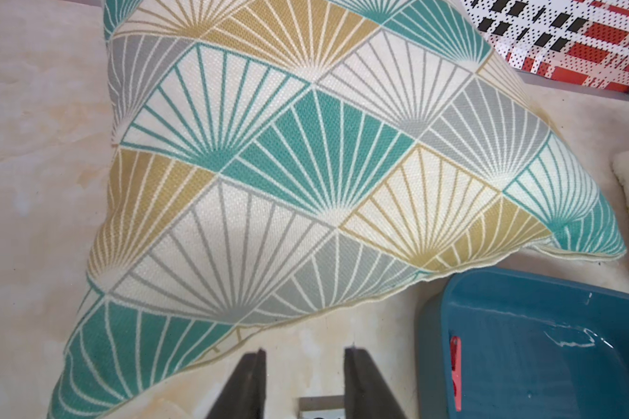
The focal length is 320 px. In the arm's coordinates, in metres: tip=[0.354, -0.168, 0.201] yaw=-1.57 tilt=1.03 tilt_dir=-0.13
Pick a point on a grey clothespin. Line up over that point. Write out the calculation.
Grey clothespin: pixel (322, 417)
Going straight down, the gripper lands at: (249, 384)
Error right in the picture ≈ 0.058 m
Error up in the picture ≈ -0.021 m
Picture right, in the arm's axes = (cos(yaw), sin(yaw)) = (cos(-1.57), sin(-1.57)) = (0.001, -1.000)
Picture up, in the arm's axes = (-sin(yaw), cos(yaw)) = (1.000, 0.001)
Move = error right · picture right + error up · picture up = 0.058 · (0.001, -1.000) + (-0.021) · (1.000, 0.001) = (-0.021, -0.058) m
Goal = tip + move = (0.354, -0.168) + (-0.021, -0.058) = (0.333, -0.226) m
Length of the move = √((-0.021)² + (-0.058)²) = 0.062 m
Lined up already (within 0.02 m)? 0.062 ≥ 0.02, so no
